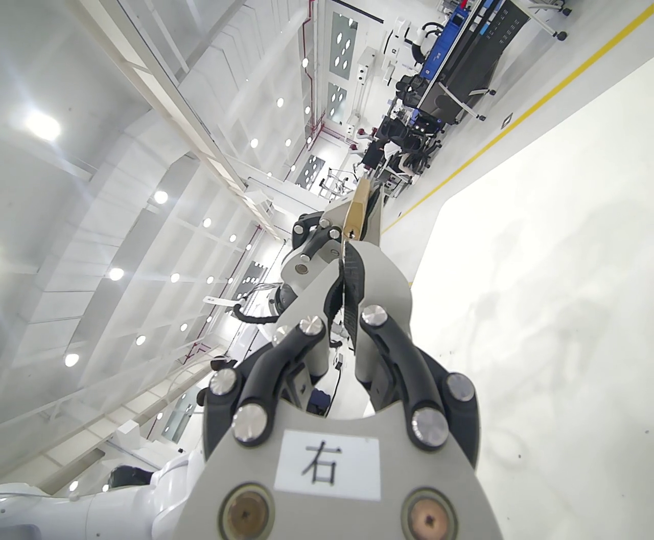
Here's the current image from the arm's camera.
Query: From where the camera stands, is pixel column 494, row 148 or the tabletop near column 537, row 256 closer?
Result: tabletop near column 537, row 256
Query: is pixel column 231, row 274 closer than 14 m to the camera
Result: Yes
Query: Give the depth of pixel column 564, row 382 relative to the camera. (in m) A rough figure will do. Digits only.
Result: 0.2
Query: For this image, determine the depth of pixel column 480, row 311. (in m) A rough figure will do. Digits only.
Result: 0.3
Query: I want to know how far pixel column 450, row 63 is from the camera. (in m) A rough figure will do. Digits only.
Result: 2.4
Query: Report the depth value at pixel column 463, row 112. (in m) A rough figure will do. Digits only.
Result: 3.5
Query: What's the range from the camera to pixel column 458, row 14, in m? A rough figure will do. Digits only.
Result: 2.0
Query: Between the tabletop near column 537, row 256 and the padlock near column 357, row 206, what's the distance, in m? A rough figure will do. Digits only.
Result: 0.2
